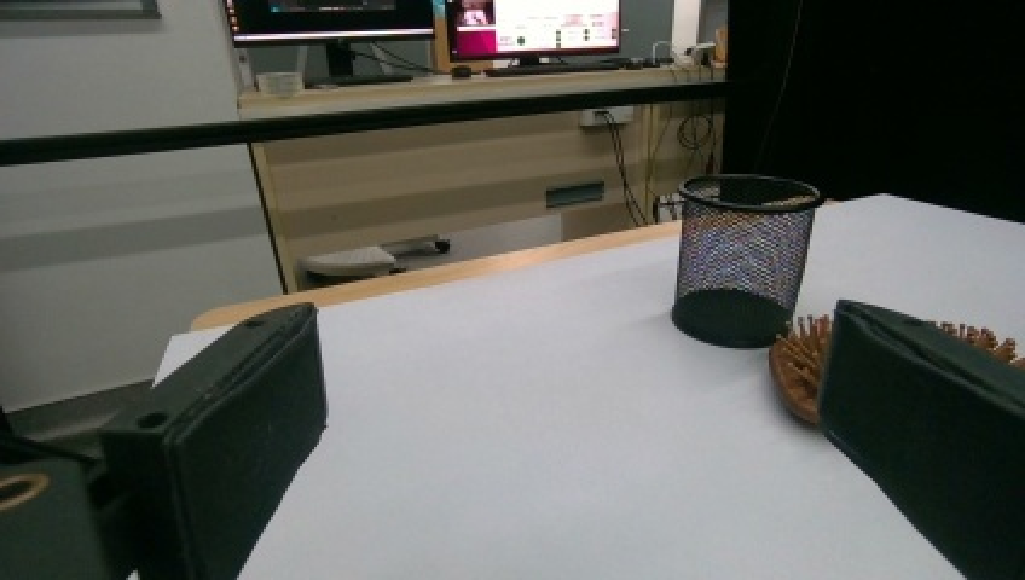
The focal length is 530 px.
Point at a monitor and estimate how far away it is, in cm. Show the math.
Position in the image: (525, 30)
Edges: (448, 32), (620, 32)
Size in the image = 620 − 448 = 172 px
True size ≈ 60.2 cm
Distance = focal length × true size / size in the image = 530 × 60.2 / 172 = 185.5 cm
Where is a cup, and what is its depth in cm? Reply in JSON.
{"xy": [745, 211], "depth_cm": 30.9}
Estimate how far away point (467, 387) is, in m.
0.32
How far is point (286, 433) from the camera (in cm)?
7.7
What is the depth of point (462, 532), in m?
0.23
